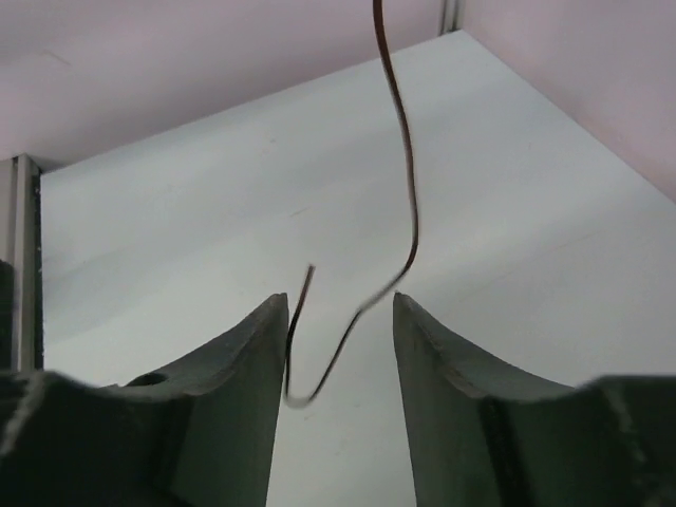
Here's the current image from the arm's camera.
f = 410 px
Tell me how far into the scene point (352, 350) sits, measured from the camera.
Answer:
15.9 inches
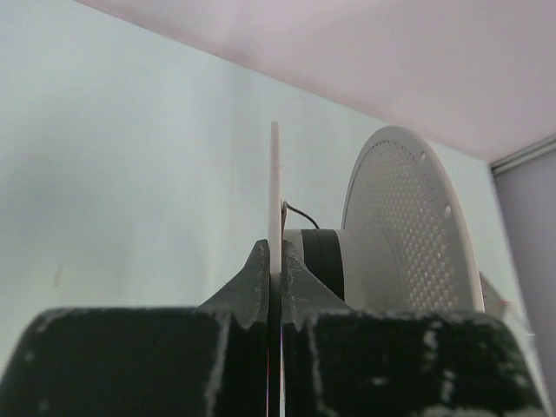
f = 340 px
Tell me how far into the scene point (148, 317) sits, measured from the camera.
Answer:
1.4 inches
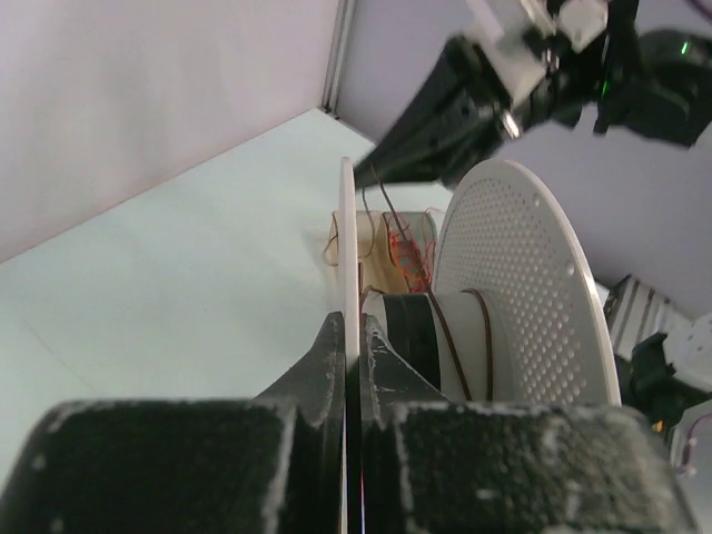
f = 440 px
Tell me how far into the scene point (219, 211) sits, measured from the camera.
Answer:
27.8 inches
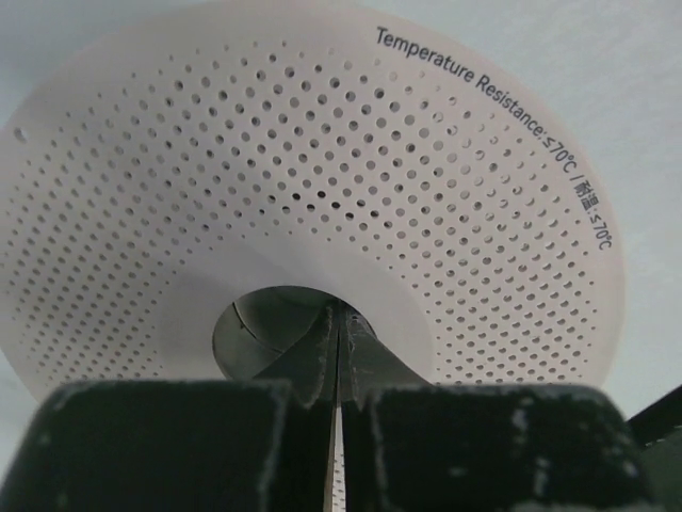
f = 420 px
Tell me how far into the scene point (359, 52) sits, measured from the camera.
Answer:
4.4 inches
